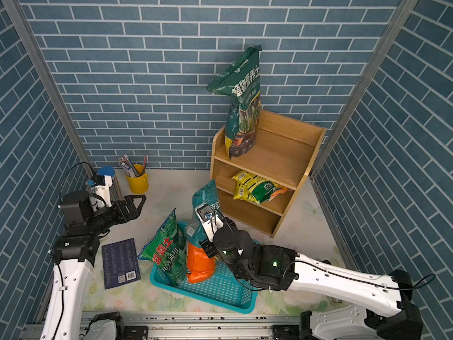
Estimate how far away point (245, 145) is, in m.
0.788
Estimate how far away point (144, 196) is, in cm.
68.9
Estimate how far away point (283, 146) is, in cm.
85.7
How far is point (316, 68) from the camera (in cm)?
86.4
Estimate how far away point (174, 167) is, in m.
1.249
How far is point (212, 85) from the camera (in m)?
0.668
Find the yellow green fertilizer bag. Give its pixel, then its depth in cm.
(247, 186), 89.1 cm
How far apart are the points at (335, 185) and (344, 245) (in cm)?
27.8
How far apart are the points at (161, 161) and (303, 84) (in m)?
0.728
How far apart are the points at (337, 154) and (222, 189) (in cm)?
59.1
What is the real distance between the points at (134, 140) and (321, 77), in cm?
82.6
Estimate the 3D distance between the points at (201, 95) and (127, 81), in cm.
29.1
